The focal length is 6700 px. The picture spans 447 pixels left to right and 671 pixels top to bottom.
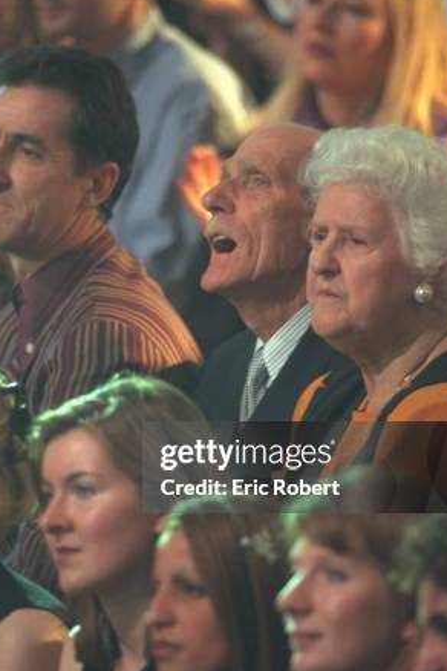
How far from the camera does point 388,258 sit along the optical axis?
1126 centimetres

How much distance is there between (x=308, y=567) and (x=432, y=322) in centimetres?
48

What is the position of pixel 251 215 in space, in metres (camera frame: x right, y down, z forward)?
(0.05, -0.21, 11.71)

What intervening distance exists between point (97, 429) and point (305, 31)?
1.88 m

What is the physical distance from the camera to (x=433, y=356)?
11.2m

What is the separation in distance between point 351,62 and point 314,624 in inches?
85.8

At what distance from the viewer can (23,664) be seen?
11723 millimetres

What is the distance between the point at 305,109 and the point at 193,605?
6.53ft

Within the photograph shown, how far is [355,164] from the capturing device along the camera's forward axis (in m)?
11.3

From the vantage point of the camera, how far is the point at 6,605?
11762mm

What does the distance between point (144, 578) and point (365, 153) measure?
0.86 meters

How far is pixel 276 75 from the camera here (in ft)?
45.9

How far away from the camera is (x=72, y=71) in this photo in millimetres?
12083

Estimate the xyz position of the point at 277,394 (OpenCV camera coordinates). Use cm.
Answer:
(9, 10, 1164)

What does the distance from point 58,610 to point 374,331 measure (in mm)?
873

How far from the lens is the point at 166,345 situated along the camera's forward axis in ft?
39.5

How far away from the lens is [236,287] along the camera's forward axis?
1177 centimetres

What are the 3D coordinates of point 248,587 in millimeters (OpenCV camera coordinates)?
(43, 430, 11453)
